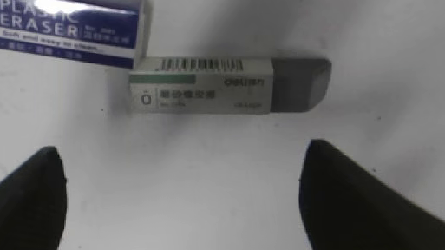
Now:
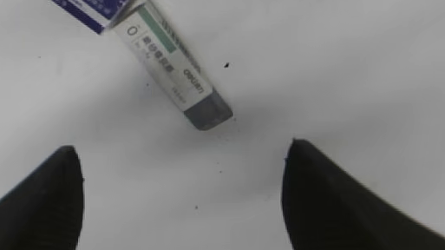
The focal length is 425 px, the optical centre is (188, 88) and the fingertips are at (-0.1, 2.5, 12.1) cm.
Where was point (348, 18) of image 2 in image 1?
out of view
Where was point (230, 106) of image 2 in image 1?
[320, 56]
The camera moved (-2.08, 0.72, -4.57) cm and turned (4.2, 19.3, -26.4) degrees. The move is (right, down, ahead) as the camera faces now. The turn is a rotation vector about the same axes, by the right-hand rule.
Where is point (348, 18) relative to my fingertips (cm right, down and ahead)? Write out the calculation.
Match in image 1: out of view, so can't triangulate
Depth ≈ 17.3 cm
Right of the camera = (x − centre x) × depth / focal length = (348 − 188) × 17.3 / 425 = 6.5 cm
Down from the camera = (y − centre y) × depth / focal length = (18 − 88) × 17.3 / 425 = -2.8 cm
From the fingertips = (right, down, depth) − fingertips = (6.5, -2.8, 17.3) − (-0.1, 2.5, 12.1) = (6.6, -5.3, 5.2) cm
Between the fingers? no
